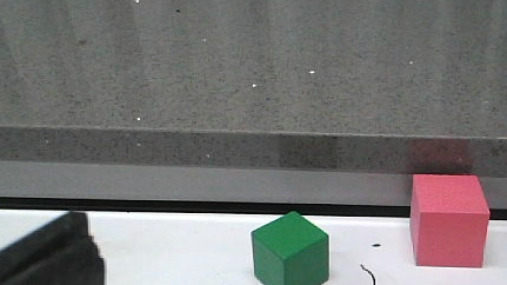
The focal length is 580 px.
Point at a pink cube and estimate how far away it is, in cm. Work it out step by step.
Position in the image: (451, 207)
Opposite edges: (448, 265), (450, 175)
Size in pixels = √((450 - 448)² + (265 - 175)²) = 90 px
Real size ≈ 8.1 cm
Depth = focal length · real size / size in pixels = 580 · 8.1 / 90 = 52.2 cm
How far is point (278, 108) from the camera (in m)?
0.594
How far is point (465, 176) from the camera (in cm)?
54.1
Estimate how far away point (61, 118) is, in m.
0.576
